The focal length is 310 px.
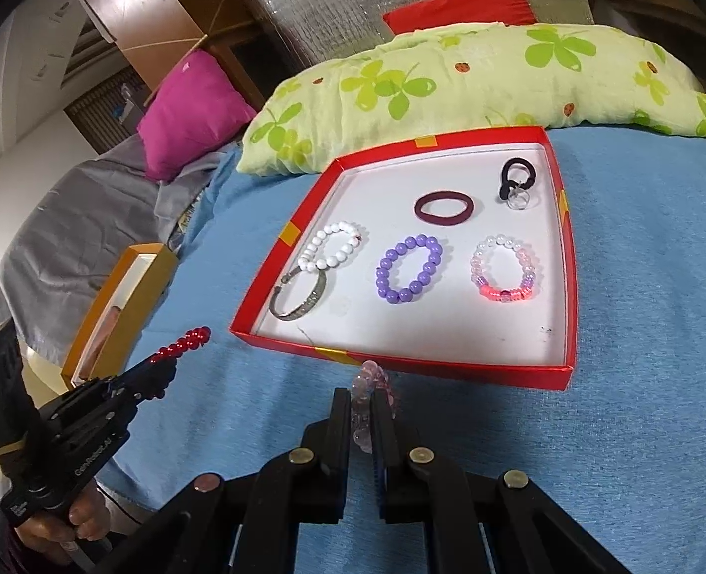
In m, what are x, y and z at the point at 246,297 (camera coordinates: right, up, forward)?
(-0.102, -0.009, 0.280)

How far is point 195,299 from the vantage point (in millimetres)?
402

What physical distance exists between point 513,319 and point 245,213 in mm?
485

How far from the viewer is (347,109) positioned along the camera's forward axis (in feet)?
1.302

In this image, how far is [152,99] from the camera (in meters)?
0.808

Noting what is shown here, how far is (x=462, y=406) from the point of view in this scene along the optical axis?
156mm

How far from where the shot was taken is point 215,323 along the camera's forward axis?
0.334 m

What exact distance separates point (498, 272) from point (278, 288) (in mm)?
204

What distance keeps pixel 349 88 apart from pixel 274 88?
0.683 metres

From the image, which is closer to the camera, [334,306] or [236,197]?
[334,306]

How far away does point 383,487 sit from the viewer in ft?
0.214

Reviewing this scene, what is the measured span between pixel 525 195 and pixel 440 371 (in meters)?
0.176

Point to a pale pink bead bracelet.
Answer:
[361, 383]

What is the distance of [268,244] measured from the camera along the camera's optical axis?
1.277ft

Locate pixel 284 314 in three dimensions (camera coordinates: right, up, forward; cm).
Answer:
(-6.1, -2.4, 26.8)

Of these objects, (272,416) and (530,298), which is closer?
(530,298)

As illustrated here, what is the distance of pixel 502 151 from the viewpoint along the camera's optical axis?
27.5 centimetres
